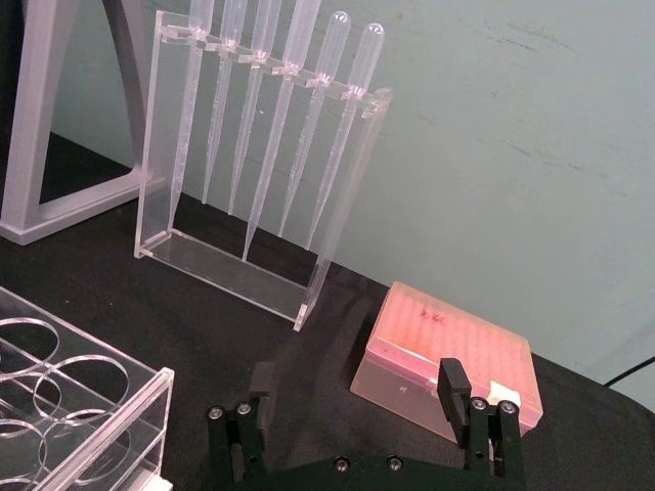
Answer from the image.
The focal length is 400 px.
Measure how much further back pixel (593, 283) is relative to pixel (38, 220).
327 mm.

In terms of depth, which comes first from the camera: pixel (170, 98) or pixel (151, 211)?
Pixel (170, 98).

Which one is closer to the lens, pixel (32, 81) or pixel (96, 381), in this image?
Pixel (96, 381).

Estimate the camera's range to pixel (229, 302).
327 mm.

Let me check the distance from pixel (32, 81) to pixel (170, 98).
95 mm.

